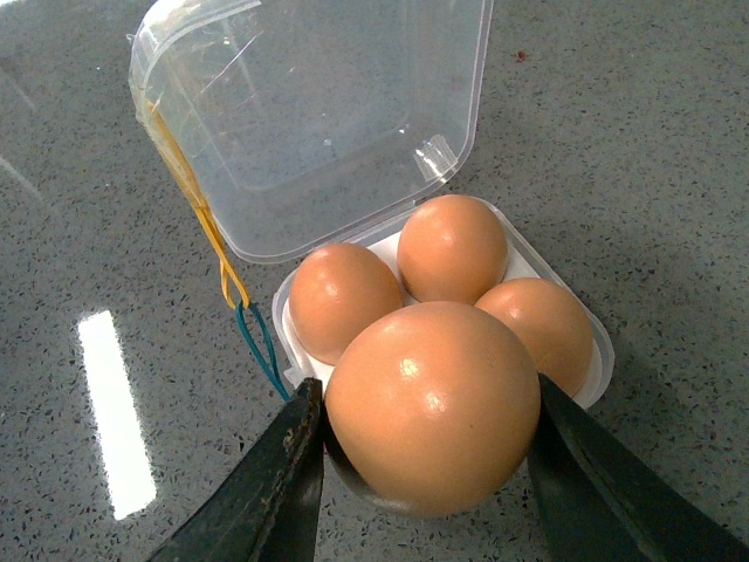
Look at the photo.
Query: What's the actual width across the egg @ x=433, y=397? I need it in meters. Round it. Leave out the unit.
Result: 0.04
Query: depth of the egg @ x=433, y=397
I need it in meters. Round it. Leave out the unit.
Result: 0.08
